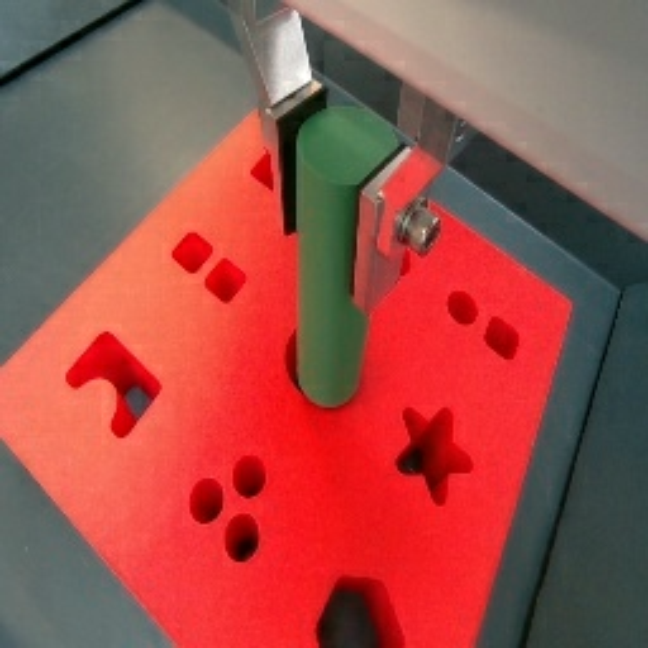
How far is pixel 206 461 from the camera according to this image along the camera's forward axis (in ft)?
0.593

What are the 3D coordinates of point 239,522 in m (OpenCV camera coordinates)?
(-0.035, 0.067, 0.177)

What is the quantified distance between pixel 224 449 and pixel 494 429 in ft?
0.443

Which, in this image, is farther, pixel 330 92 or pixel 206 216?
pixel 330 92

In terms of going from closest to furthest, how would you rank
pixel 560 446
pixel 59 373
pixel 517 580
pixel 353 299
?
pixel 353 299, pixel 59 373, pixel 517 580, pixel 560 446

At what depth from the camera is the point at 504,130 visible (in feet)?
0.224

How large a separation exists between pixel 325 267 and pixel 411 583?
0.110 metres

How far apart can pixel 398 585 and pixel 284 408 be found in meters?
0.078

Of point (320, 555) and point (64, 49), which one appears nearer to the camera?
point (320, 555)

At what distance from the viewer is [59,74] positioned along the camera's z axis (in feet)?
1.153

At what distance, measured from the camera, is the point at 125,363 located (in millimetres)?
221

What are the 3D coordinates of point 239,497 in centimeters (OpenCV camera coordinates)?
(-3.5, 5.8, 17.6)

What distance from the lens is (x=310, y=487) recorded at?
0.593ft

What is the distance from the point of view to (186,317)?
8.24 inches

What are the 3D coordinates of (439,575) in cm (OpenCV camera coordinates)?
(5.3, 8.2, 17.1)

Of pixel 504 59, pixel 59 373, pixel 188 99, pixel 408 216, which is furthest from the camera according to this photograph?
pixel 188 99

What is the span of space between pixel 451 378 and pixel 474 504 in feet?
0.161

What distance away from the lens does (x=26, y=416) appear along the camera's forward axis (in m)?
0.182

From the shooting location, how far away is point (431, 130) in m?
0.103

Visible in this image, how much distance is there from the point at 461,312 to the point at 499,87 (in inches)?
7.23

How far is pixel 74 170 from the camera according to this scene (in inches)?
12.17

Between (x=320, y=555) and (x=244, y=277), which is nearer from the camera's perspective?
(x=320, y=555)

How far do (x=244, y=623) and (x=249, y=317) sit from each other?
108 millimetres
